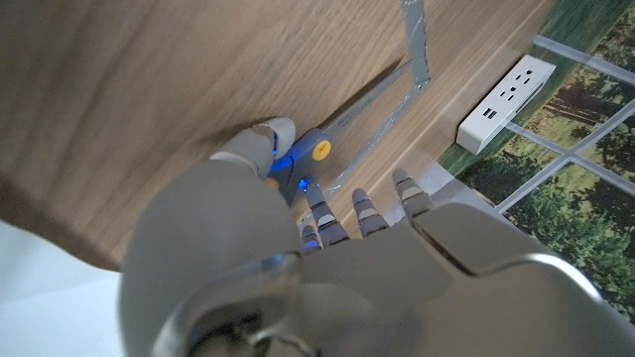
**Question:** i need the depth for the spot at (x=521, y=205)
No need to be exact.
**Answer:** 36 centimetres.

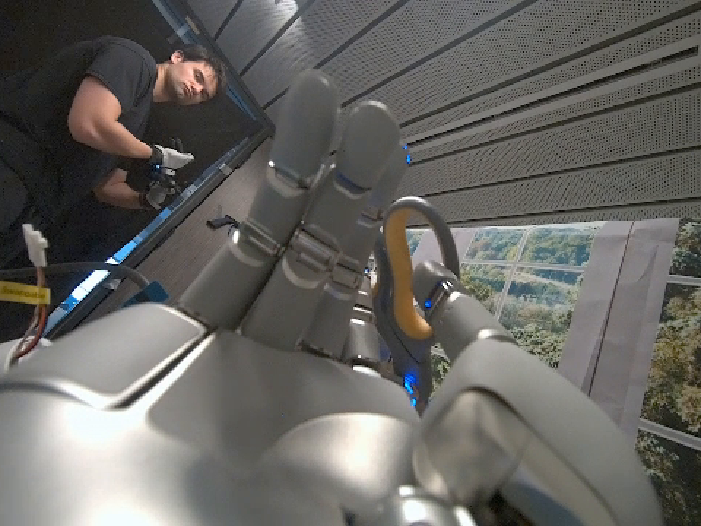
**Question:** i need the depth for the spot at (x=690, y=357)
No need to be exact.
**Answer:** 40 centimetres.

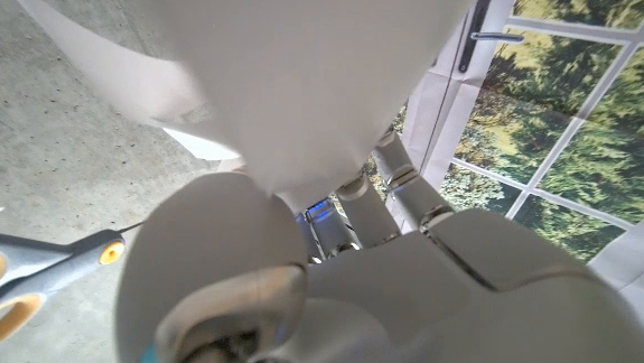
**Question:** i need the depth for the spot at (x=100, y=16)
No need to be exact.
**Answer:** 62 centimetres.

